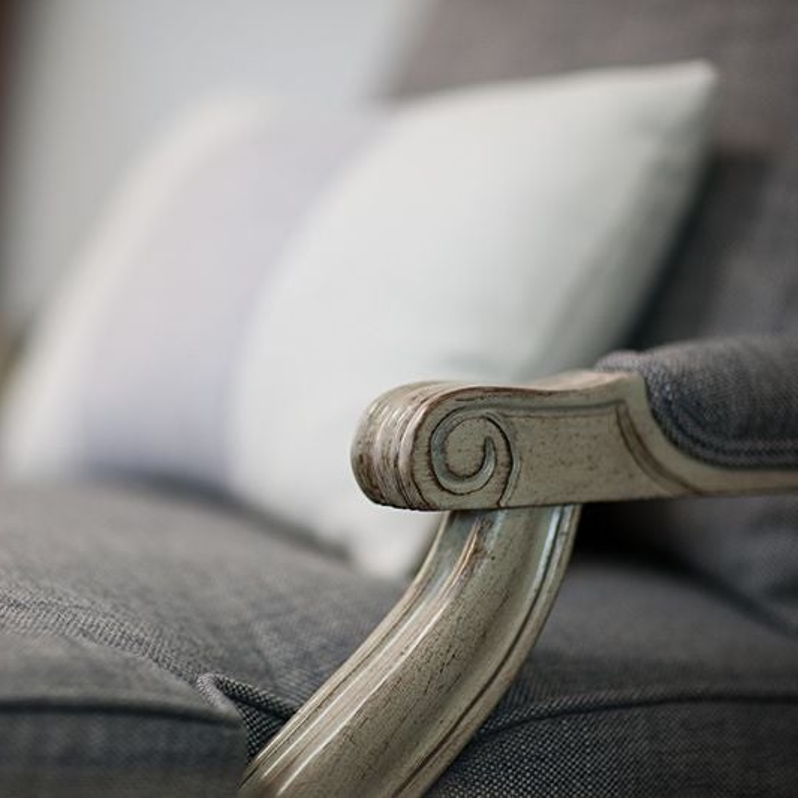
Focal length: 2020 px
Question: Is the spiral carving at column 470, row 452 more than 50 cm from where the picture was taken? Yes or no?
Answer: yes

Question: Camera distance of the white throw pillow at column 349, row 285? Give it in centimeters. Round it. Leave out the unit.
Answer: 109

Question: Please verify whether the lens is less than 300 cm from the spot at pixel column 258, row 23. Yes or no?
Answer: yes

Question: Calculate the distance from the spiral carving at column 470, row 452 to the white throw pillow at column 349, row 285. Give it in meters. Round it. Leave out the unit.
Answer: 0.28

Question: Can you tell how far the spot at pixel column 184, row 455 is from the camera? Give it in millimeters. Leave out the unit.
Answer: 1205

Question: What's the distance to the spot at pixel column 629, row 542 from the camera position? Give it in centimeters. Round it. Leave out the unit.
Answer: 112

